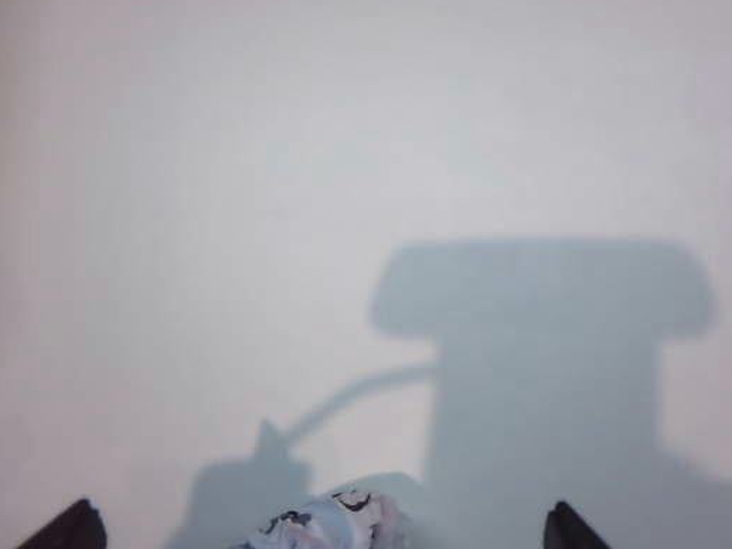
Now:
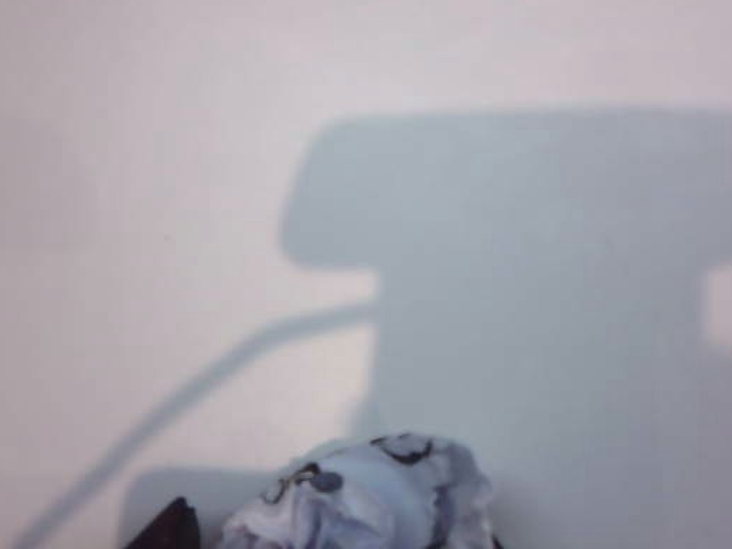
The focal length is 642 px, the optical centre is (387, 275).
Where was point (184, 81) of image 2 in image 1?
[209, 261]
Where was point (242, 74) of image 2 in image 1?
[247, 256]
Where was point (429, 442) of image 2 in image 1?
[369, 494]
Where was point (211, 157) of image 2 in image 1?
[226, 310]
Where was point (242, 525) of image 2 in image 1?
[246, 545]
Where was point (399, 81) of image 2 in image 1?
[347, 259]
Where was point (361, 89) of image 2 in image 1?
[323, 264]
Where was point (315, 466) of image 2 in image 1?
[292, 508]
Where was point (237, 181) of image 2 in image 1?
[243, 325]
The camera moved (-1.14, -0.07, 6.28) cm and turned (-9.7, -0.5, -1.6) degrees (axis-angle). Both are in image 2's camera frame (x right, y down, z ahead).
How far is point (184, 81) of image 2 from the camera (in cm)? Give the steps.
In image 1: (209, 261)
Lens distortion: small
Corrected for the turn = (209, 261) rotated by (9.7, 0.5, 1.6) degrees = (214, 146)
Disparity in y = 146 - 81 = 65 px
Pixels from centre = 146 - 275 = -129 px
Depth = (focal length * move down - pixels from centre * move ahead) / disparity = (642 * (-0.07) - (-129) * 6.28) / 65 = (-44.94 - (-810.12)) / 65 = 765.18 / 65 = 11.8 cm
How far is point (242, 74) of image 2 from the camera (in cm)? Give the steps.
In image 1: (247, 256)
Lens distortion: small
Corrected for the turn = (247, 256) rotated by (9.7, 0.5, 1.6) degrees = (252, 142)
Disparity in y = 142 - 74 = 68 px
Pixels from centre = 142 - 275 = -133 px
Depth = (focal length * move down - pixels from centre * move ahead) / disparity = (642 * (-0.07) - (-133) * 6.28) / 68 = (-44.94 - (-835.24)) / 68 = 790.3 / 68 = 11.6 cm
